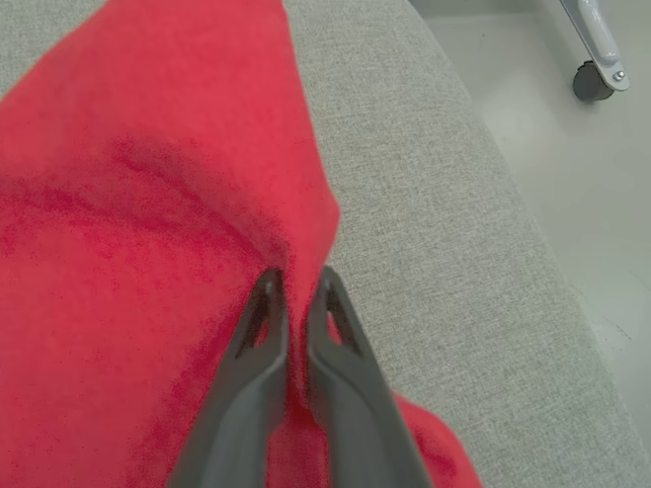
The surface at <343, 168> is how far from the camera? approximately 26.2 centimetres
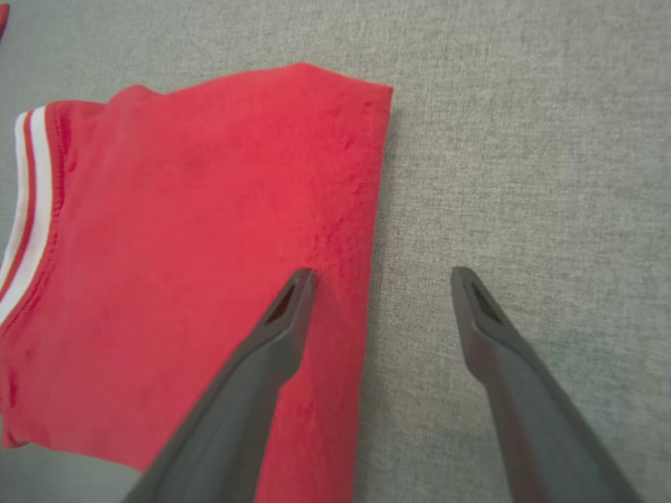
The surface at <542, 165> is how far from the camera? approximately 10.9 centimetres
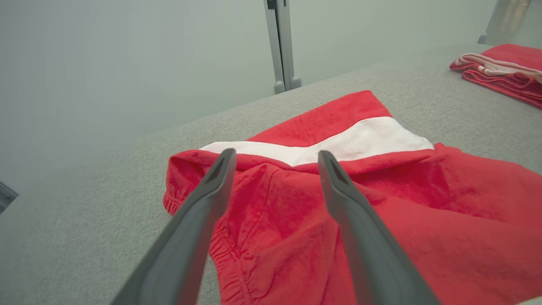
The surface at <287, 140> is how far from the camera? approximately 23.1 centimetres
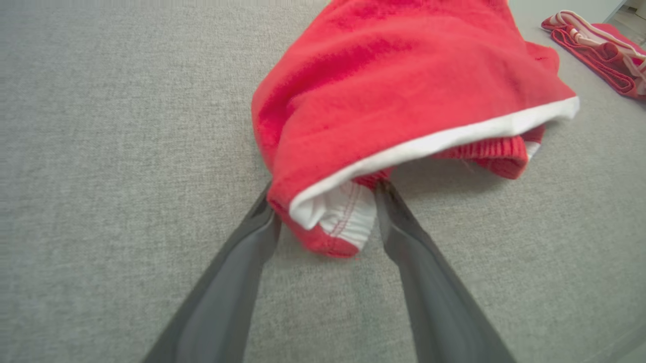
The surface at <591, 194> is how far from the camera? approximately 16.7 centimetres
